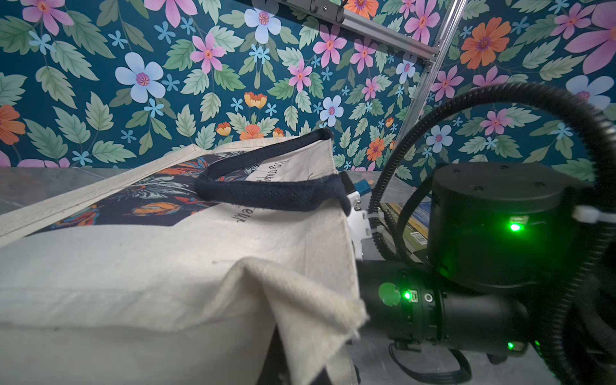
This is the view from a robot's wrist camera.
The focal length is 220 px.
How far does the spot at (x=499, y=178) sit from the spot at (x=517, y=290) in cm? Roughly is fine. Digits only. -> 6
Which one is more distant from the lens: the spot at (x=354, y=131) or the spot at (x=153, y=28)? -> spot at (x=354, y=131)
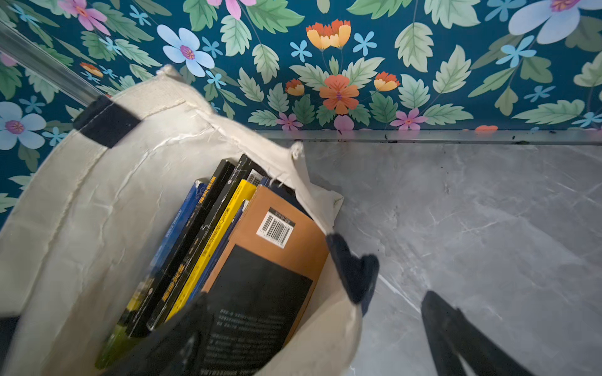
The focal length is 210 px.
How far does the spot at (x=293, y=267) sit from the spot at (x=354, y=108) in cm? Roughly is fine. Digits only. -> 27
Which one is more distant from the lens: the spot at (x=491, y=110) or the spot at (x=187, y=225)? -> spot at (x=491, y=110)
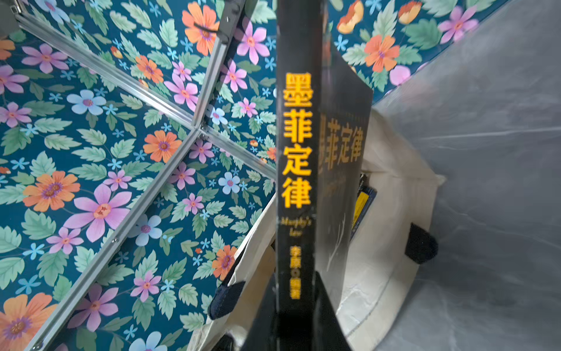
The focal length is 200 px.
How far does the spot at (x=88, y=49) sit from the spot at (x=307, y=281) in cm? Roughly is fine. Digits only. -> 97
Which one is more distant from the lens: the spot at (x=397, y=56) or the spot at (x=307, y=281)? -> spot at (x=397, y=56)
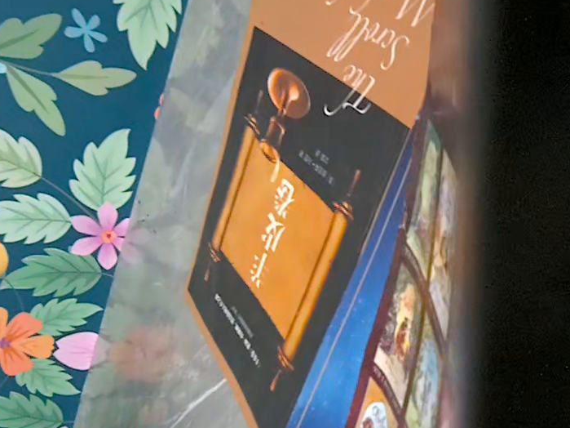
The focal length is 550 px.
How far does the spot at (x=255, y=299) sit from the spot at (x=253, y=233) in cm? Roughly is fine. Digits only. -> 3
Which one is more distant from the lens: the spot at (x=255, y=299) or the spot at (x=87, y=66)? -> spot at (x=87, y=66)
